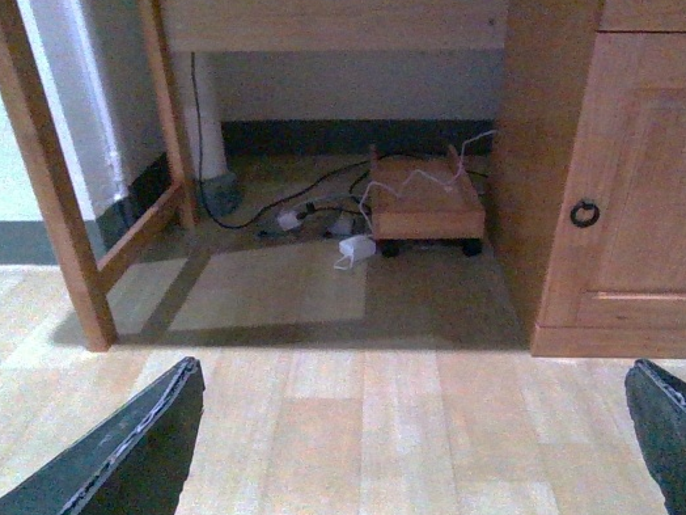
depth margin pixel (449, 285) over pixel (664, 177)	36.3 cm
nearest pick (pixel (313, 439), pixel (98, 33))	pixel (313, 439)
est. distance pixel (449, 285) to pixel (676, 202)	45.8 cm
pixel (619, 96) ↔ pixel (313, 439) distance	63.7 cm
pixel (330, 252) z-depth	121.8 cm
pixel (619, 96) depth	67.2 cm
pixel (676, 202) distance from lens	74.0 cm
